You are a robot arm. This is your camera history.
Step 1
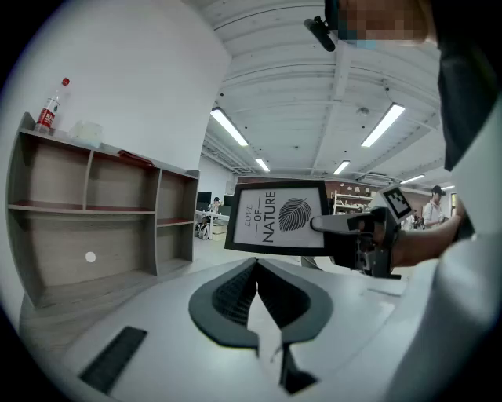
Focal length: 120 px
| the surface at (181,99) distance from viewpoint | 58 centimeters. |
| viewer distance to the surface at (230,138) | 312 centimeters. |
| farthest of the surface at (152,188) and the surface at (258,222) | The surface at (152,188). |
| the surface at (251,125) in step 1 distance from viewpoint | 249 centimeters. |
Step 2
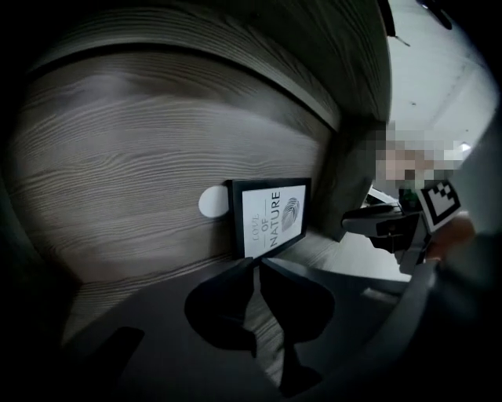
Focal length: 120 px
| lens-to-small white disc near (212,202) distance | 16 centimeters. |
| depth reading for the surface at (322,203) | 32 centimeters. |
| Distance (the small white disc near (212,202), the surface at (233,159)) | 6 centimeters. |
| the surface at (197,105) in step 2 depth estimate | 9 centimeters. |
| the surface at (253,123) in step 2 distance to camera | 14 centimeters. |
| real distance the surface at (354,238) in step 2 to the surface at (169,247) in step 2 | 48 centimeters. |
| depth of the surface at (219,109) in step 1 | 150 centimeters. |
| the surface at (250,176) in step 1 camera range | 506 centimeters. |
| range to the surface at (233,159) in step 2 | 15 centimeters. |
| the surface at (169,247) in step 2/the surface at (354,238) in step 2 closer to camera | The surface at (169,247) in step 2. |
